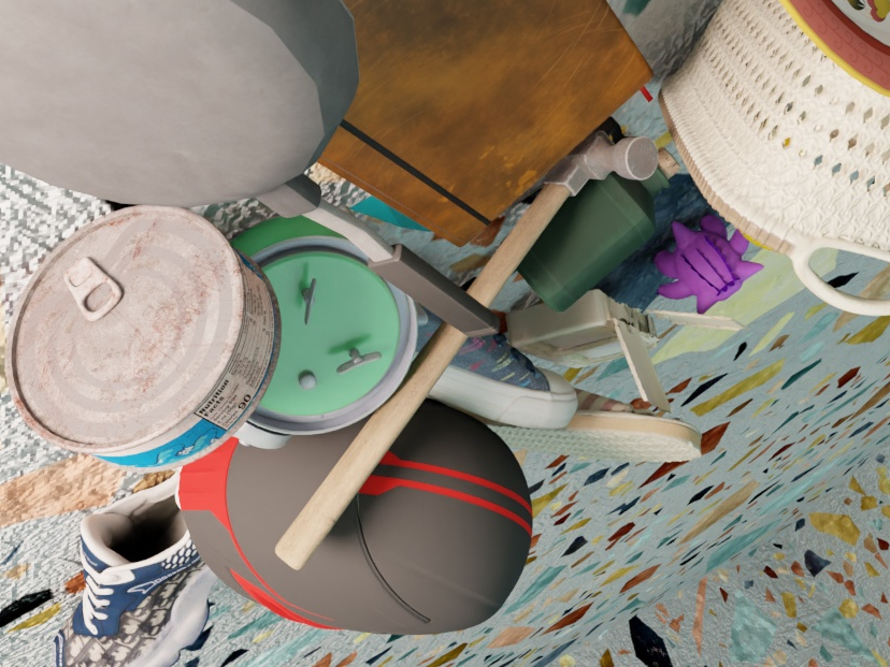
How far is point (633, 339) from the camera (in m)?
0.820
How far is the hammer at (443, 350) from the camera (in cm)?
61.4
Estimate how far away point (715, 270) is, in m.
0.870
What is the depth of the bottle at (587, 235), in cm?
68.7
